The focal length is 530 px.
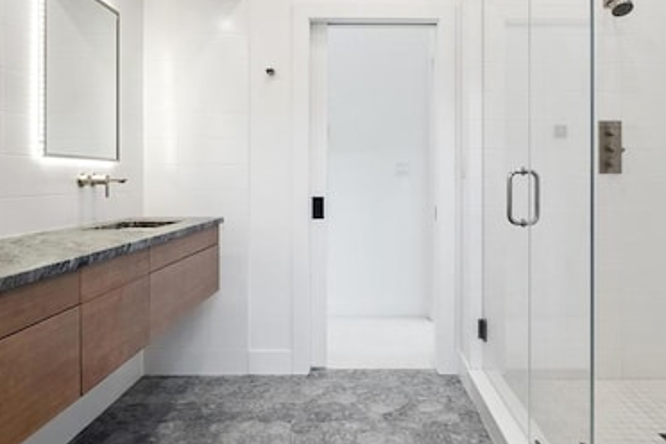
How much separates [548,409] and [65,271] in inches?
62.0

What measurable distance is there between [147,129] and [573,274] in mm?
2403

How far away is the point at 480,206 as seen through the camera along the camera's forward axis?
2.79 metres

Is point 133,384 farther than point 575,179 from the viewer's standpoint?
Yes

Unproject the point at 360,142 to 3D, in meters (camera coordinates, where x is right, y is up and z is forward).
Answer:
(0.23, 0.65, 4.25)

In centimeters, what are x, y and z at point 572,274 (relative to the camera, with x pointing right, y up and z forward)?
(76, -16, 165)

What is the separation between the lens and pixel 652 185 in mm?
1955

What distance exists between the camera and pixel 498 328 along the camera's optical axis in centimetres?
249

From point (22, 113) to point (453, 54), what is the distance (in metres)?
2.13

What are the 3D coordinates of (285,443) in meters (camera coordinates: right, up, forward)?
(-0.19, -0.90, 2.27)

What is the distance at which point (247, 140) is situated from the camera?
304cm

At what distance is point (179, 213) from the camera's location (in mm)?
3094

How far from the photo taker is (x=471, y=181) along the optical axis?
2.82 m

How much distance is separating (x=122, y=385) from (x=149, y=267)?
1.12 m

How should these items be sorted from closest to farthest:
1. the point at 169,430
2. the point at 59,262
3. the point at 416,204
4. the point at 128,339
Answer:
the point at 59,262 → the point at 128,339 → the point at 169,430 → the point at 416,204

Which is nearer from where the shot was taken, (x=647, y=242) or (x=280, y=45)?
(x=647, y=242)

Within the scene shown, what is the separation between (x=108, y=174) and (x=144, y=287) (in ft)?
2.83

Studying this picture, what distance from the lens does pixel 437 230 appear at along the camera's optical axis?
3.02 metres

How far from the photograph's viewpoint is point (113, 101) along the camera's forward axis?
8.82 feet

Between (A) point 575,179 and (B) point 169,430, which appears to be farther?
(B) point 169,430

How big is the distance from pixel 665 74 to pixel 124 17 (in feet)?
8.46

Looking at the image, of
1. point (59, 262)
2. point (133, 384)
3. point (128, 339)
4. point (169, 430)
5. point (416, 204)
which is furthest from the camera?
point (416, 204)

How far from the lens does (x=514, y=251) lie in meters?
2.23
